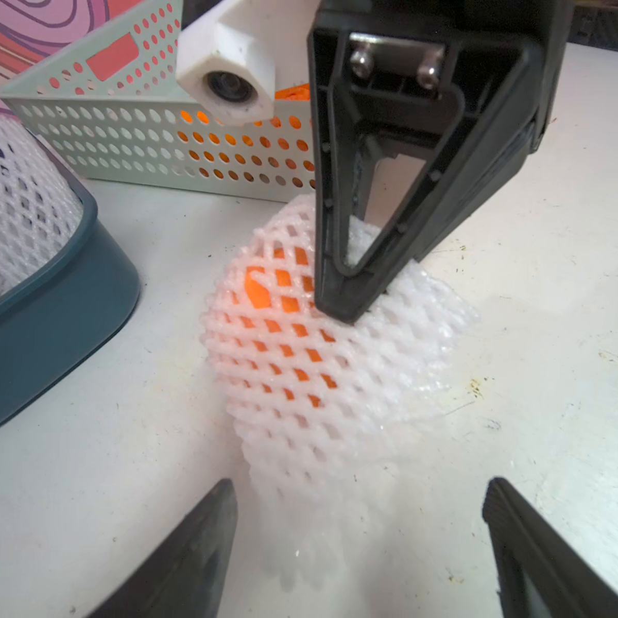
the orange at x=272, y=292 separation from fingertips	6.6 cm
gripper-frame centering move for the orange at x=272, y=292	left by 3.0 cm, up by 3.8 cm
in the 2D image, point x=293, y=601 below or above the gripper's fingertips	below
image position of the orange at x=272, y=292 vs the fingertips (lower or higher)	higher
